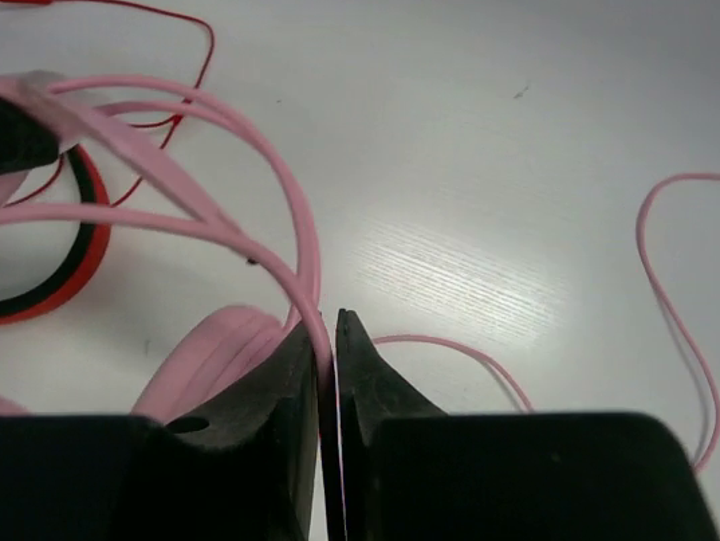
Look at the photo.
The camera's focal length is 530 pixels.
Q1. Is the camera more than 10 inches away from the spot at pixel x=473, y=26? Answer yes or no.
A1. yes

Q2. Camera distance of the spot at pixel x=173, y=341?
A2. approx. 15.9 inches

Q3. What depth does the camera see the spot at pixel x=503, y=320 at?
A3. approx. 17.2 inches

